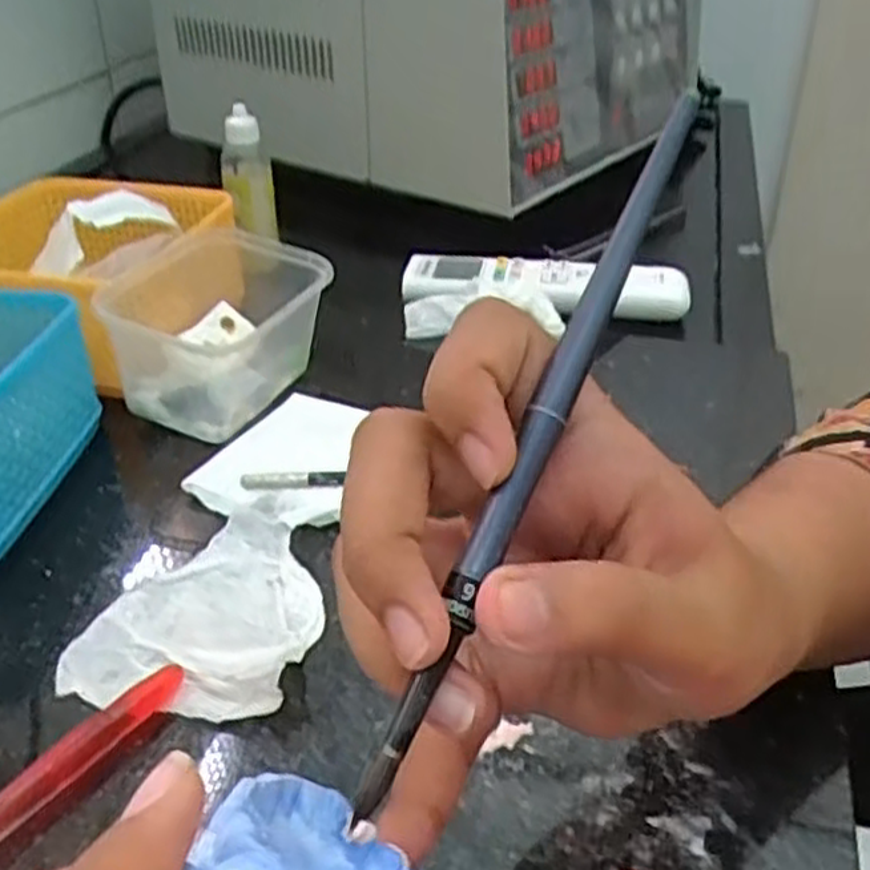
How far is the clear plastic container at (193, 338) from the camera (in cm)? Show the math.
Edges: (94, 303), (319, 303)
Physical size across the view ≈ 11.3 cm
Apparent size = 319 − 94 = 225 px
Focal length ≈ 920 px
Distance from the camera = focal length × physical size ÷ apparent size = 920 × 11.3 ÷ 225 = 46.2 cm
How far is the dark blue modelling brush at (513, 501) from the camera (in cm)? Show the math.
Edges: (697, 89), (354, 829)
Physical size across the view ≈ 16.1 cm
Apparent size = √((697 − 354)² + (829 − 89)²) = 816 px
Distance from the camera = focal length × physical size ÷ apparent size = 920 × 16.1 ÷ 816 = 18.2 cm
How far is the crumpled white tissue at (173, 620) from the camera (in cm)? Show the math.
Edges: (56, 695), (324, 494)
Physical size across the view ≈ 12.3 cm
Apparent size = √((324 − 56)² + (695 − 494)²) = 335 px
Distance from the camera = focal length × physical size ÷ apparent size = 920 × 12.3 ÷ 335 = 33.8 cm
